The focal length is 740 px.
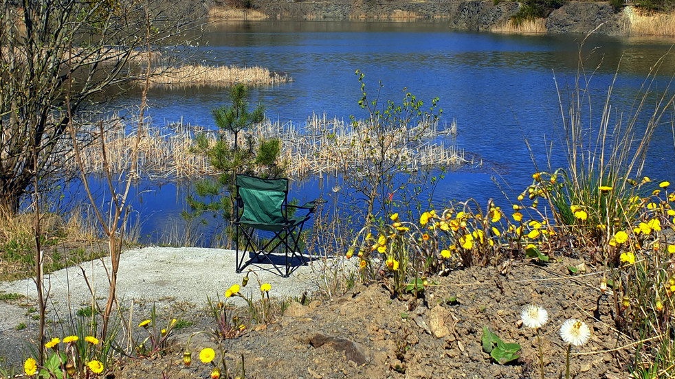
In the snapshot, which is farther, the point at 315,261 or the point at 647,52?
the point at 647,52

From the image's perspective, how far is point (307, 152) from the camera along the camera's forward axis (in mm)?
15199

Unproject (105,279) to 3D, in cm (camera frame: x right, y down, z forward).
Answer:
(-185, 71, 594)

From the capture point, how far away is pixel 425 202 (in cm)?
1159

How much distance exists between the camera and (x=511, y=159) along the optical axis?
14994 millimetres

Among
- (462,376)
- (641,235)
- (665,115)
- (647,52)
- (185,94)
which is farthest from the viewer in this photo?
(647,52)

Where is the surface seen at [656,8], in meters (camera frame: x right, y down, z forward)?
(22.71, -12.98, 53.04)

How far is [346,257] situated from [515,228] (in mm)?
1161

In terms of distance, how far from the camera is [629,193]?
16.6 ft

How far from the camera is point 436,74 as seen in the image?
2915cm

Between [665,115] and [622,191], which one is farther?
[665,115]

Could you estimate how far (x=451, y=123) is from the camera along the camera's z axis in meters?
18.2

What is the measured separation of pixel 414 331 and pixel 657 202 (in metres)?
2.47

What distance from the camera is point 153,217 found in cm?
1180

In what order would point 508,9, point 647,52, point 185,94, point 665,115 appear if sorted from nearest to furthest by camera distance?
point 665,115, point 185,94, point 647,52, point 508,9

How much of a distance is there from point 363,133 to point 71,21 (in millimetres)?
7578

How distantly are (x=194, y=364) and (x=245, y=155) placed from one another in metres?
7.80

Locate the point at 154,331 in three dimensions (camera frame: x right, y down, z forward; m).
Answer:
(-0.92, 0.70, 3.74)

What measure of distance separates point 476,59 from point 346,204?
2734cm

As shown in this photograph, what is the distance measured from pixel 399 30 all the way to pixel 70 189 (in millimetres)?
53360

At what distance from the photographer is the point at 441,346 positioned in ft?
10.4

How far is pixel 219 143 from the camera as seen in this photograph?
33.3 ft

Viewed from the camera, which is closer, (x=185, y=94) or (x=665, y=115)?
(x=665, y=115)
